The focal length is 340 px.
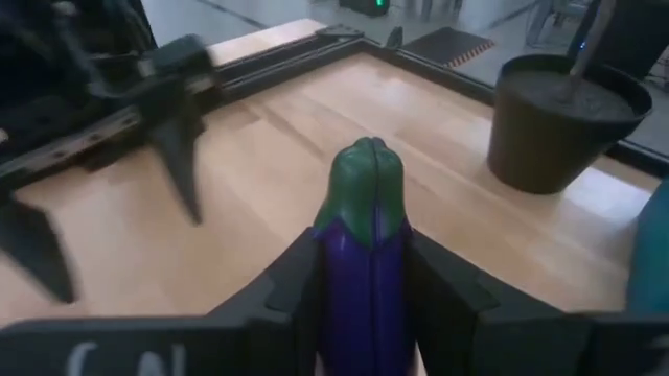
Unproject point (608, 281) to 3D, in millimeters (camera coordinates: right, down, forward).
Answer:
(221, 76, 269)

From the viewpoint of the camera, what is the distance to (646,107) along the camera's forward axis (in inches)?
10.91

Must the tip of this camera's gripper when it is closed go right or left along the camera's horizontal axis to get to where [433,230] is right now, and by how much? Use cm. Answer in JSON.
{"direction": "right", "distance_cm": 7.9}

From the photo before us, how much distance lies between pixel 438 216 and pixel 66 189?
1.190 feet

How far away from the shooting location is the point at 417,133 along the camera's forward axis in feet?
1.341

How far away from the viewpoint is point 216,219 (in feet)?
1.011

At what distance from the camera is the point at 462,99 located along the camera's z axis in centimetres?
46.7

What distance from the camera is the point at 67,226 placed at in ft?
0.982

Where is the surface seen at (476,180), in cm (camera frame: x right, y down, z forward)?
(14.8, -0.7, 35.1)

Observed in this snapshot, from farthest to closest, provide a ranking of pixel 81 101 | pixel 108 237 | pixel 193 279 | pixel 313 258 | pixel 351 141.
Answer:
pixel 351 141, pixel 108 237, pixel 193 279, pixel 81 101, pixel 313 258

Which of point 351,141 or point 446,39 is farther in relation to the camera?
point 446,39

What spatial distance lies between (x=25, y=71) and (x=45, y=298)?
17.7cm

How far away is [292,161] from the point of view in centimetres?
36.7

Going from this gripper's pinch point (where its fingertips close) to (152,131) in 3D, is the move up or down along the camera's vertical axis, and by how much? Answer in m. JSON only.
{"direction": "up", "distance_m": 0.052}

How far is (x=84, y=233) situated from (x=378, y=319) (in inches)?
12.30

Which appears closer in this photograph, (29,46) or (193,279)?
(29,46)

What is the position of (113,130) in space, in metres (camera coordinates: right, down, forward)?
(-0.137, -0.035, 0.210)

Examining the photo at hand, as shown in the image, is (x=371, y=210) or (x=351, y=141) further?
(x=351, y=141)

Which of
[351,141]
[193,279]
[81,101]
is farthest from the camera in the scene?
[351,141]

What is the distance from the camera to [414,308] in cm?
8.6

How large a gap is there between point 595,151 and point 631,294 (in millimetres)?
113

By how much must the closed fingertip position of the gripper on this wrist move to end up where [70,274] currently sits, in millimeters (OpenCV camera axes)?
(-155, 30, 75)

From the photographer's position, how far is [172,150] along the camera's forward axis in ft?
0.674

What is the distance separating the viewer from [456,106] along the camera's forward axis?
0.453m

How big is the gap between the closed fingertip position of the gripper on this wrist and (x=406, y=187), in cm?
24.1

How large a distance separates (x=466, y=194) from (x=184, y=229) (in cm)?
26.9

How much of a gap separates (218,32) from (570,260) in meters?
3.244
